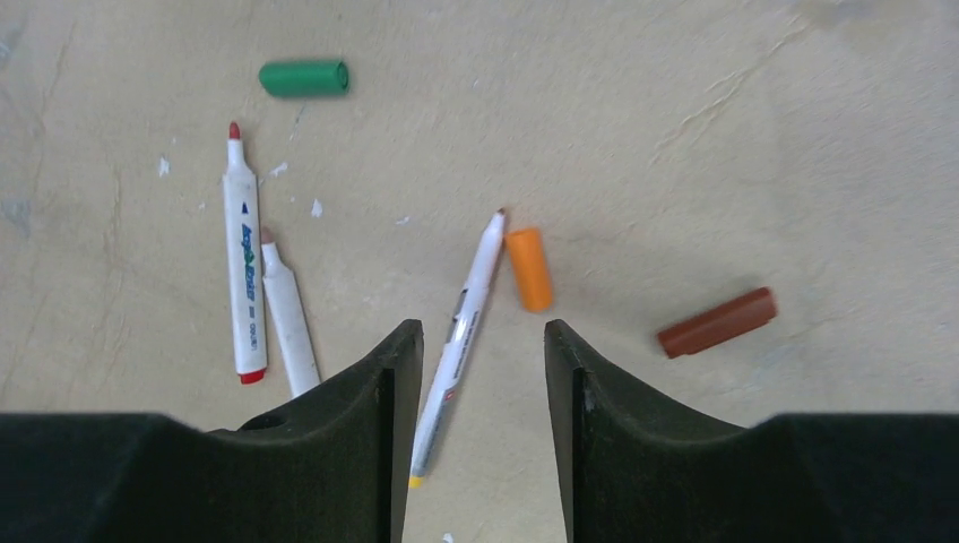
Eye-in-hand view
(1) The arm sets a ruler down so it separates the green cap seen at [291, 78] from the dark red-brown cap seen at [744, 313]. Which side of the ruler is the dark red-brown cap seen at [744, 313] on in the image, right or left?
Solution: right
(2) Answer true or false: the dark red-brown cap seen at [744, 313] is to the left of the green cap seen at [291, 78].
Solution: false
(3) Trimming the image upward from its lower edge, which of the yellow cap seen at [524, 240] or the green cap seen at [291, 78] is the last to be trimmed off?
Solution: the green cap
